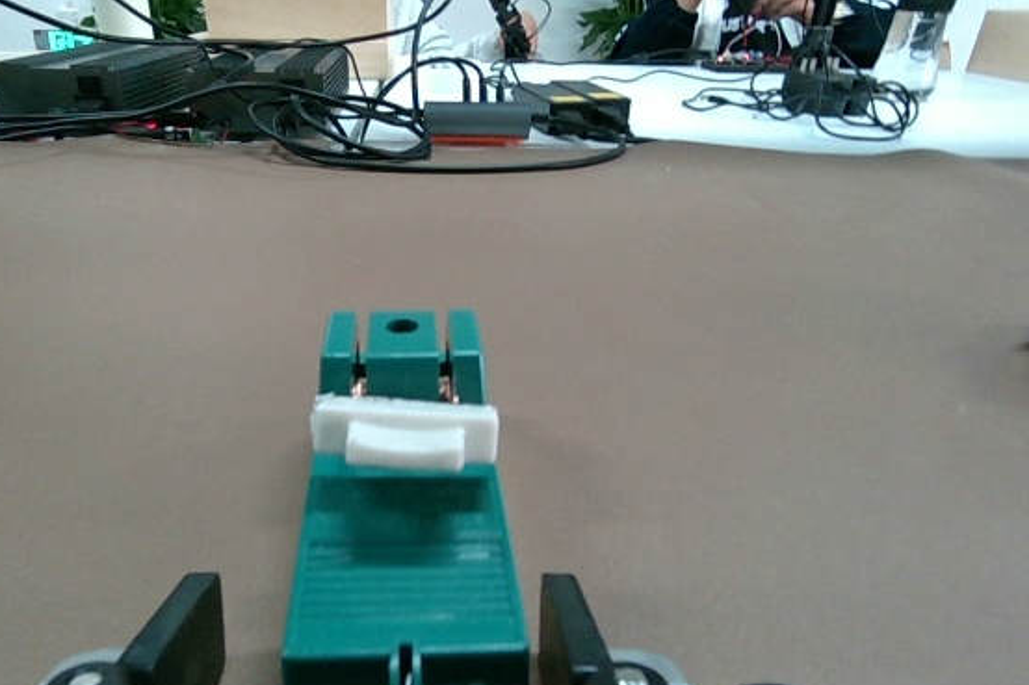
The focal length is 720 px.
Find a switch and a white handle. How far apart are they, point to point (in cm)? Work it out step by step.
Switch: at (407, 554), depth ~ 14.3 cm
White handle: at (403, 431), depth ~ 14.6 cm
Offset in the image plane ~ 2.4 cm
Depth offset = 14.6 - 14.3 = 0.3 cm
Distance = sqrt(offset in the image plane**2 + depth offset**2) = sqrt(2.4**2 + 0.3**2) = 2.4 cm
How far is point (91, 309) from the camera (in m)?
0.31
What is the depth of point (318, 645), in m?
0.12
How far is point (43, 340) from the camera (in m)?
0.29
